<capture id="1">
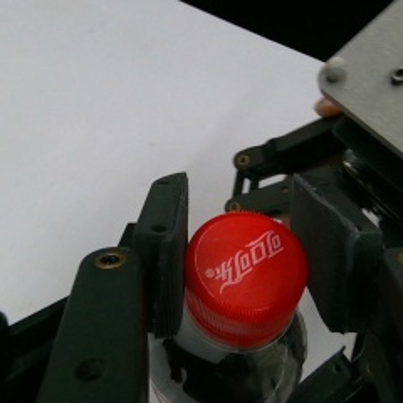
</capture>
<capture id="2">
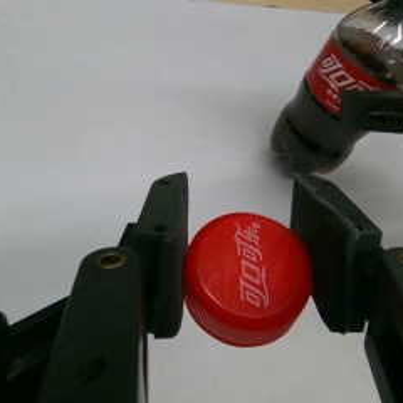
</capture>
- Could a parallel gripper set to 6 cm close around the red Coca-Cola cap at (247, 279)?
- Yes
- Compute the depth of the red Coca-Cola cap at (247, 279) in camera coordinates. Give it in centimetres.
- ~8.6 cm
